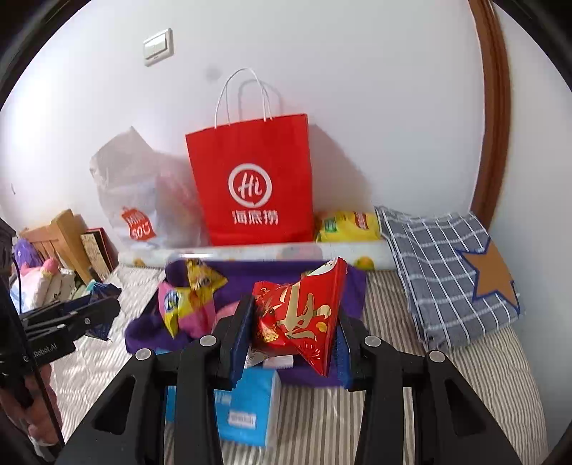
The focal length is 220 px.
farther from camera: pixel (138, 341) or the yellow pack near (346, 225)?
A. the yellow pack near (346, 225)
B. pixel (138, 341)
A. the yellow pack near (346, 225)
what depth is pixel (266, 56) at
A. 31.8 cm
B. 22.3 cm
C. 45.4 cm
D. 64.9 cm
A. 31.8 cm
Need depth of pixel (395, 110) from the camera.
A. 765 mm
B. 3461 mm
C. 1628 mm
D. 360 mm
D. 360 mm
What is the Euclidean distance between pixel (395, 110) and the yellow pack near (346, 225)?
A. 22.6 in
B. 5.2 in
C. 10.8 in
C. 10.8 in
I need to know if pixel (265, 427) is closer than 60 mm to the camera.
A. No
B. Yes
A. No
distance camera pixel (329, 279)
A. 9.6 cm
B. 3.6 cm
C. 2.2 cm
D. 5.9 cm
A. 9.6 cm
